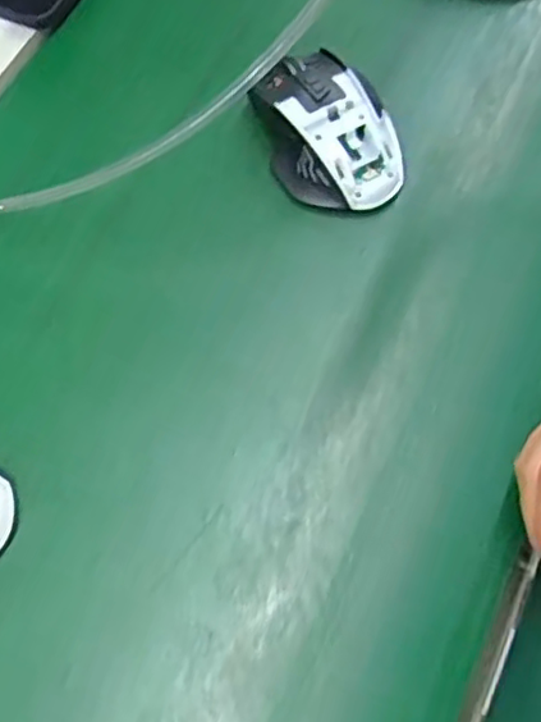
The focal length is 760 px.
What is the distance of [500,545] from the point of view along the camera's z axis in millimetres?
397

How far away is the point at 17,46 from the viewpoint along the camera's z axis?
19.64 inches

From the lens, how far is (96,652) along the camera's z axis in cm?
37.9

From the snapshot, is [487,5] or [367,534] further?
[487,5]

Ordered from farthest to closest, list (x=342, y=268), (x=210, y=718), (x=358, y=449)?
(x=342, y=268) > (x=358, y=449) > (x=210, y=718)

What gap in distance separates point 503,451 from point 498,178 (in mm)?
171

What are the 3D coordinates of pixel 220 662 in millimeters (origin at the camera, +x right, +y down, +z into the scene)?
(-24, 138, 372)

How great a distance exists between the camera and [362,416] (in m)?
0.410

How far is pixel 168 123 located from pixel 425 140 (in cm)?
67.5

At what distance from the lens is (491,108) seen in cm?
47.7

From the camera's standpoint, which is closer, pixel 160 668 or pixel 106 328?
pixel 160 668

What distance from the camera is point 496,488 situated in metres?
0.402

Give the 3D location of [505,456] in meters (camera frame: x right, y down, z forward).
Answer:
(0.118, 0.047, 0.405)

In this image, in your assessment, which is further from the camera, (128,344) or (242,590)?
(128,344)

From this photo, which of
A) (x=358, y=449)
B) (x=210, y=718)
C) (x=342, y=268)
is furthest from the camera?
(x=342, y=268)

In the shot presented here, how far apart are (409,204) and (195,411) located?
180 millimetres

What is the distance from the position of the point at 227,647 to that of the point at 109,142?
2.728ft

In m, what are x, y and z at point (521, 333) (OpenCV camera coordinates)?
(0.139, -0.017, 0.437)

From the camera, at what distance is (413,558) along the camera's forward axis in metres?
0.392

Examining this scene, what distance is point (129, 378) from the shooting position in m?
0.439

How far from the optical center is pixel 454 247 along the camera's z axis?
455 millimetres

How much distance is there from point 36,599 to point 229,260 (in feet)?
0.709

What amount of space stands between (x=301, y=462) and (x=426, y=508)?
0.065 meters
